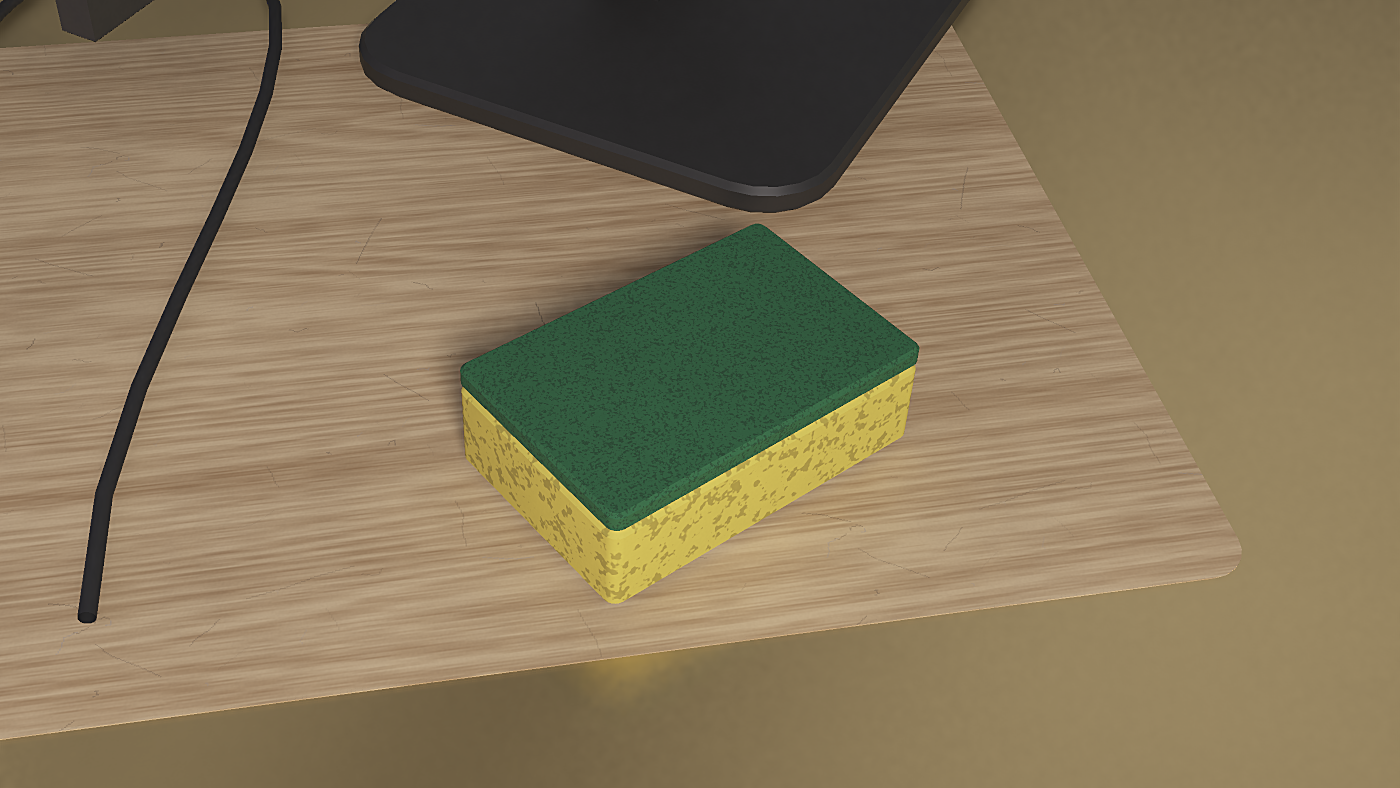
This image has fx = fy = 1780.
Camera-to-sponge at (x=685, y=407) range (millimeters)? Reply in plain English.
I'd say 437 mm.
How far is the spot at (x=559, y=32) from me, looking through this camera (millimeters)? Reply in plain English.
Depth: 598 mm.
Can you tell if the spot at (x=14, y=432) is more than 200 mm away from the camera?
Yes
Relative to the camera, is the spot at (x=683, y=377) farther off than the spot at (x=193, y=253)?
No
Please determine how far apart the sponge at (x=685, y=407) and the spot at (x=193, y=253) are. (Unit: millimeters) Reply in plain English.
Estimated: 168 mm.
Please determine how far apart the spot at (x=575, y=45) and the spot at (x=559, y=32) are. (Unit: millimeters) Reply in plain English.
I get 9 mm.
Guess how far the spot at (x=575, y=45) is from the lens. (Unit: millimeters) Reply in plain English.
Approximately 593 mm.
